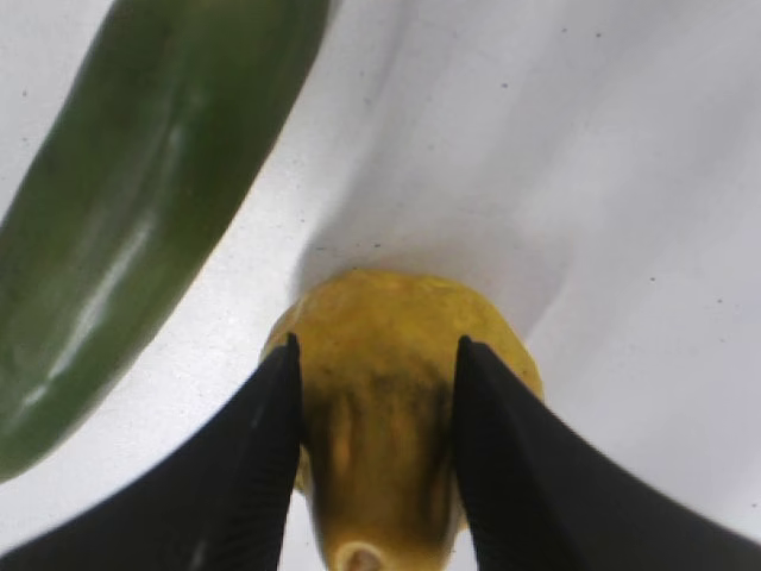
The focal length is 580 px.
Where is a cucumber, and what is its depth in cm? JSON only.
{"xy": [186, 88], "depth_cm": 11.1}
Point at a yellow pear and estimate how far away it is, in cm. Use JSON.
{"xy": [378, 333], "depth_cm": 12.9}
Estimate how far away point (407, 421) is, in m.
0.117
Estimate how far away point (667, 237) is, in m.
0.164
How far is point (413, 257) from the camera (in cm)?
16.6
